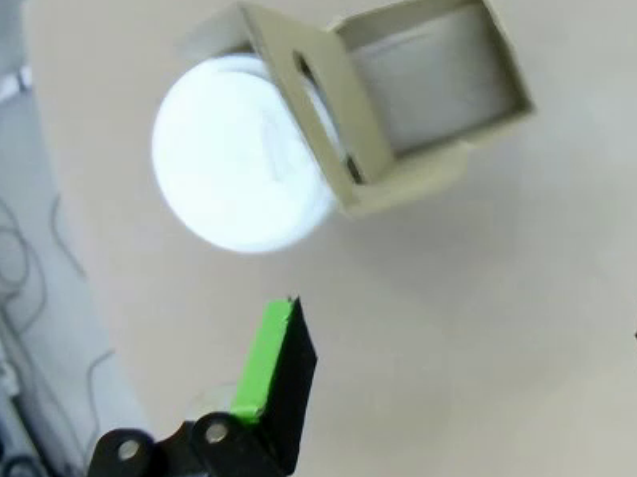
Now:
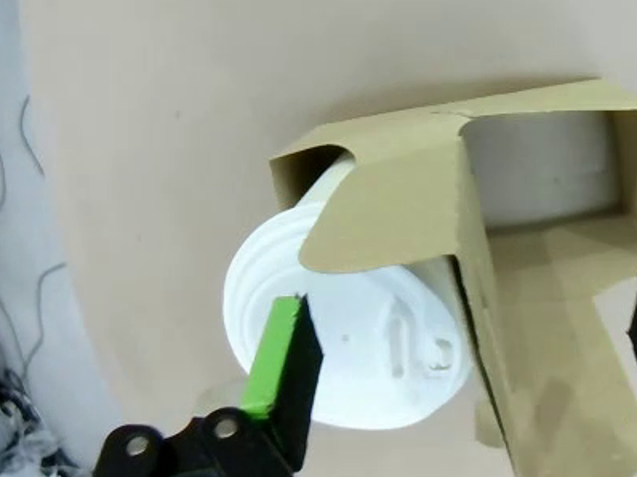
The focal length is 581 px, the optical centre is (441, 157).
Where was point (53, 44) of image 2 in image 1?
[58, 76]
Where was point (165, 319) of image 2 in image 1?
[165, 289]
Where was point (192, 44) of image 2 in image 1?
[162, 51]
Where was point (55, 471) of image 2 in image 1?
out of view
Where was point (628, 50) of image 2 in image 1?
out of view
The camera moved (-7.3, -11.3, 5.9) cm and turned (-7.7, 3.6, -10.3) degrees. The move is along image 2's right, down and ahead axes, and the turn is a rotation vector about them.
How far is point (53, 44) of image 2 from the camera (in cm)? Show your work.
Match in image 1: (58, 76)
Lens distortion: too large to triangulate
Depth ≈ 34.4 cm
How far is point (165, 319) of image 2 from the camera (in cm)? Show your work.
Match in image 1: (165, 289)
Lens distortion: too large to triangulate
Depth ≈ 38.3 cm
